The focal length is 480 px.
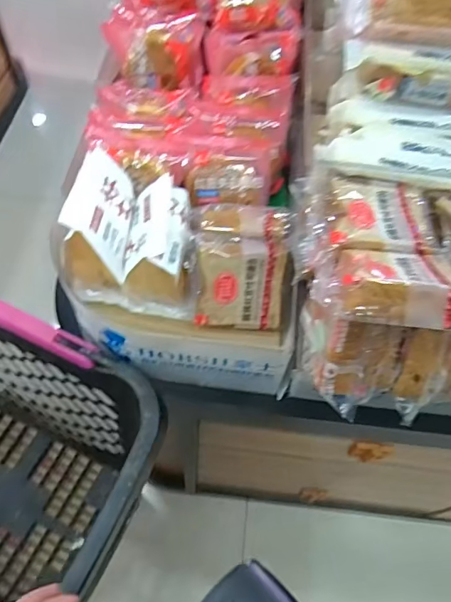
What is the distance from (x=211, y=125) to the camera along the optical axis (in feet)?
2.075

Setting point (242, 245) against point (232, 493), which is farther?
point (232, 493)

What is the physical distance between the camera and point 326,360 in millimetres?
455

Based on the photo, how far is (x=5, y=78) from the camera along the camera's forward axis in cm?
184.1

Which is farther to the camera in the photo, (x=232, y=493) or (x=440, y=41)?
(x=232, y=493)

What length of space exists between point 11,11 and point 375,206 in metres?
2.321

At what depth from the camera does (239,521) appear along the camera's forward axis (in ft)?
3.974

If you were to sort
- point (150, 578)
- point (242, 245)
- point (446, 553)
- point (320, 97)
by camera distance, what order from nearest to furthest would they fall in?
point (242, 245), point (320, 97), point (150, 578), point (446, 553)

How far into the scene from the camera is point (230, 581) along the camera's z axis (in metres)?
0.288

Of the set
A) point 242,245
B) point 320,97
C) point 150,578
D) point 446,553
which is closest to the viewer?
point 242,245

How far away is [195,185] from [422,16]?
334 mm

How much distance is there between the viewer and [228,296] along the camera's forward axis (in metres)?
0.570

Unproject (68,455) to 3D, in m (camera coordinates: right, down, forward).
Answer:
(-0.308, 0.303, 0.939)

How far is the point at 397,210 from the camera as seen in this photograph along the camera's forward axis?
0.508m

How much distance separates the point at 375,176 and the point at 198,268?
22.8 cm

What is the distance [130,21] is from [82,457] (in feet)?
2.510

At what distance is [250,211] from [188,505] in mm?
889

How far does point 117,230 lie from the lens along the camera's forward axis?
542mm

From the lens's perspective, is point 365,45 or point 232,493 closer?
point 365,45

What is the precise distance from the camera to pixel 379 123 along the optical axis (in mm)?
595

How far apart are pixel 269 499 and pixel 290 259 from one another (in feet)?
2.664

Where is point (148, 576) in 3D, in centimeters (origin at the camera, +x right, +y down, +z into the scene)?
(-18.0, 64.2, 111.3)

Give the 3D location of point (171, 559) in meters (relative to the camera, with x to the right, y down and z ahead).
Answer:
(-0.132, 0.627, 1.159)
